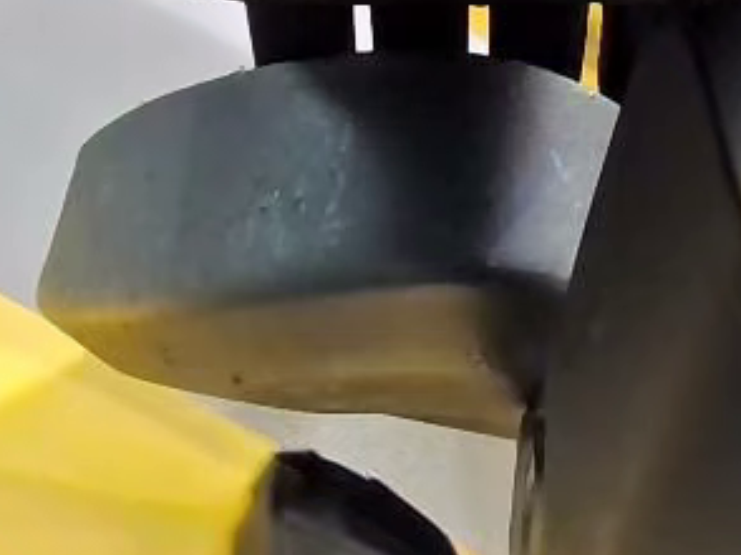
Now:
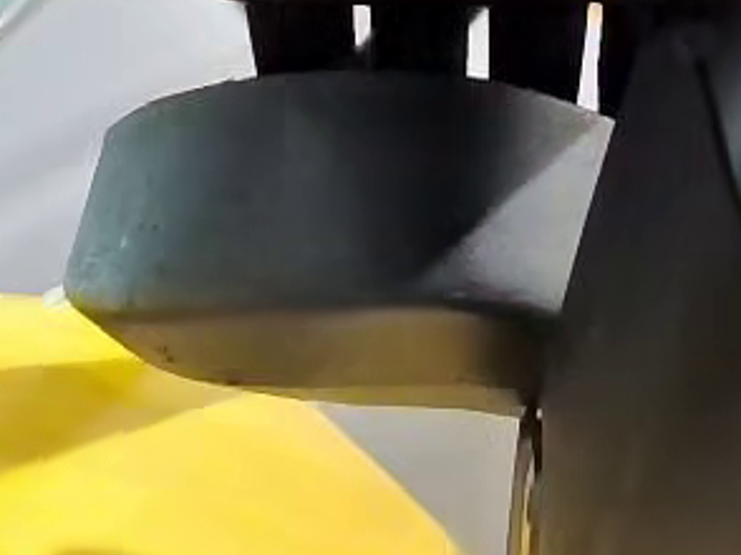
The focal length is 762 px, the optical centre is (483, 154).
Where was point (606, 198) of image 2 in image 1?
on the gripper
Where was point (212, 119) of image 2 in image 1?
on the gripper
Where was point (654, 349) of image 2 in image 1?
on the gripper
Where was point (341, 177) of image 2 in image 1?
moved
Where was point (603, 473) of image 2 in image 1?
on the gripper
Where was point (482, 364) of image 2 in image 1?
on the gripper
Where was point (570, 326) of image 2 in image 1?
on the gripper
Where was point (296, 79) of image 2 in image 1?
on the gripper
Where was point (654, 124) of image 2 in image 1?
on the gripper
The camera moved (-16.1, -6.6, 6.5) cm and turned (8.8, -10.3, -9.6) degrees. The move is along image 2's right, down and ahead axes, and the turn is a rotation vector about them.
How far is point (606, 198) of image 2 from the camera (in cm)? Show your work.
Same point in image 1: it moves with the camera, so can't triangulate
Depth by eye ≈ 7.0 cm
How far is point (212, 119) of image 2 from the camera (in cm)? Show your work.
Same point in image 1: it moves with the camera, so can't triangulate
Depth by eye ≈ 10.2 cm
